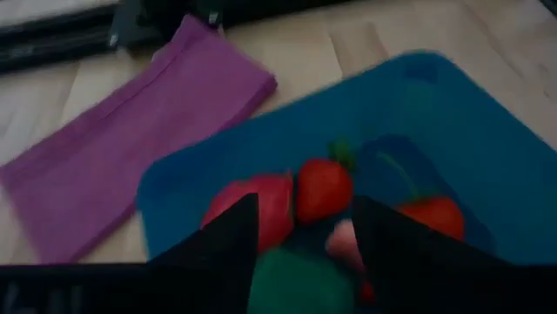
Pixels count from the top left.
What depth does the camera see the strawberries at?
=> around 15.9 centimetres
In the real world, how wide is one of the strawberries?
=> around 3.2 centimetres
